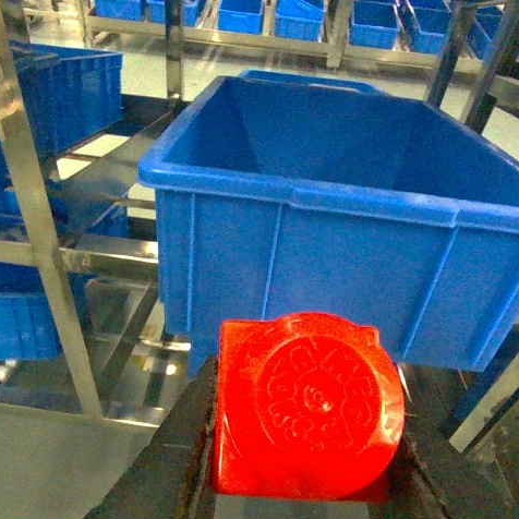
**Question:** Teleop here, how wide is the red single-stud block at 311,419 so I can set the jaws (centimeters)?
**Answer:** Just about 3.0 cm.

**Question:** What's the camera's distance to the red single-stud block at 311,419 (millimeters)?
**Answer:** The depth is 70 mm.

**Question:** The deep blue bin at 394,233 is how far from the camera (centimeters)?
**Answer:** 33.2 cm.

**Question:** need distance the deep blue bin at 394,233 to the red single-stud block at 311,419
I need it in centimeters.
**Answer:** Roughly 28.5 cm.

